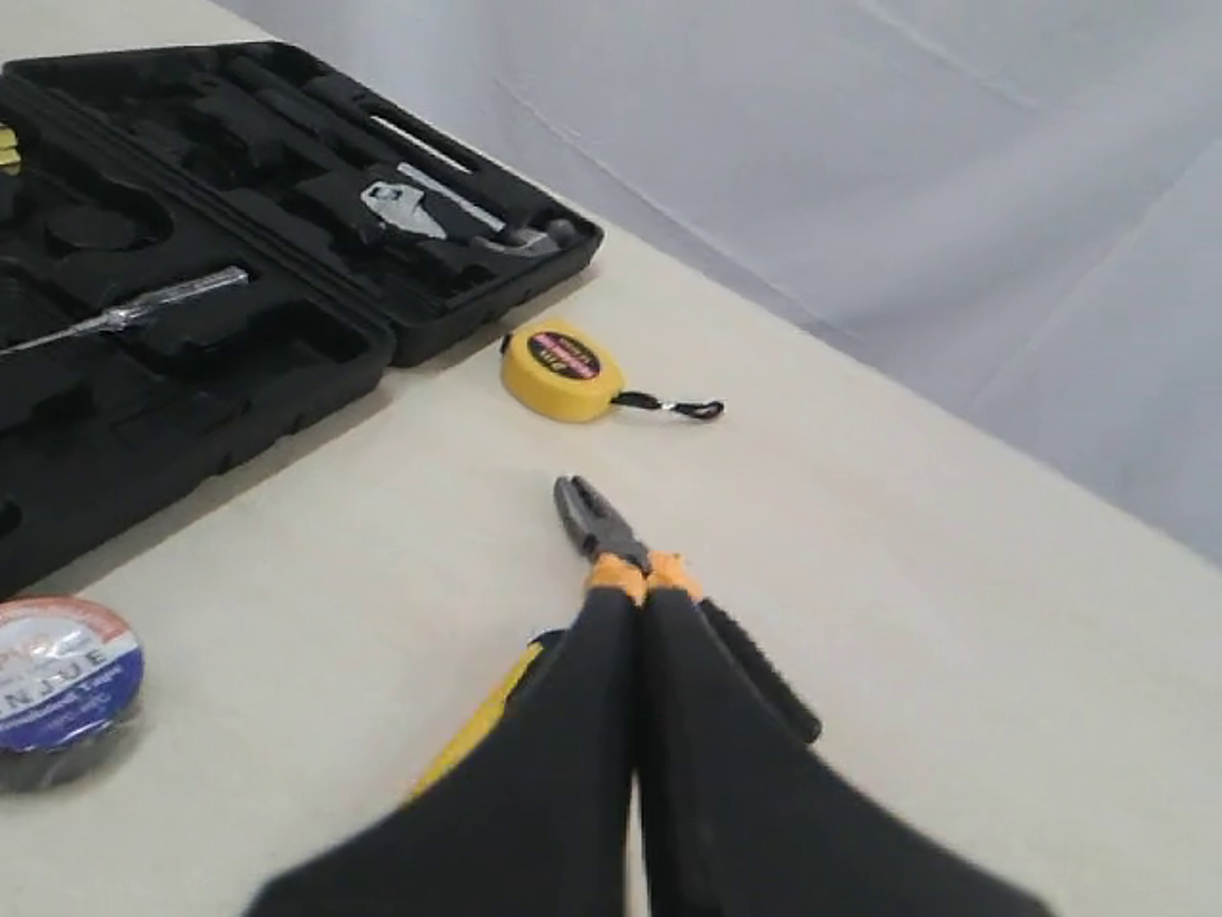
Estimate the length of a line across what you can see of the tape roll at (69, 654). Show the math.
Real size ≈ 5.1 cm
Edges: (72, 598), (72, 780)
Size in pixels = 780 − 598 = 182 px
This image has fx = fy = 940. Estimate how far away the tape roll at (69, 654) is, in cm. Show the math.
Depth = focal length × real size ÷ size in pixels = 940 × 5.1 ÷ 182 = 26.3 cm
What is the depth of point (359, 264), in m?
0.484
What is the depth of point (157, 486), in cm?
32.5
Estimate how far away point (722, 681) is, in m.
0.091
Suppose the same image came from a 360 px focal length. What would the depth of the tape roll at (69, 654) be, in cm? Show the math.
Depth = focal length × real size ÷ size in pixels = 360 × 5.1 ÷ 182 = 10.1 cm
